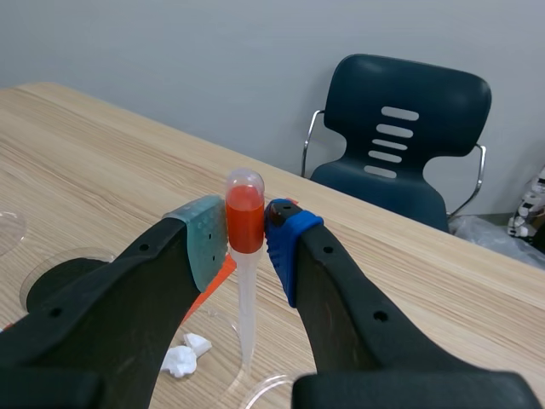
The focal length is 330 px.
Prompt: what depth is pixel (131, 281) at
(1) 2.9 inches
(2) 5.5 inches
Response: 1

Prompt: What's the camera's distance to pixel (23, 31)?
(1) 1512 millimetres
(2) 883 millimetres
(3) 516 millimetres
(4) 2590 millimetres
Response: 2

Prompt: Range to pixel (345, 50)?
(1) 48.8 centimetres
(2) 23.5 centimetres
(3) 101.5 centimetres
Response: 3

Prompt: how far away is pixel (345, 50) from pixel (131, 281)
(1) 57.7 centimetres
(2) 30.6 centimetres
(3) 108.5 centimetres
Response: 3

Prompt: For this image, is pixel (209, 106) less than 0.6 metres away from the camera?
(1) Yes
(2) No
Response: 2

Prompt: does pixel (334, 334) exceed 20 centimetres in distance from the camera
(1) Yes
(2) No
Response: 2

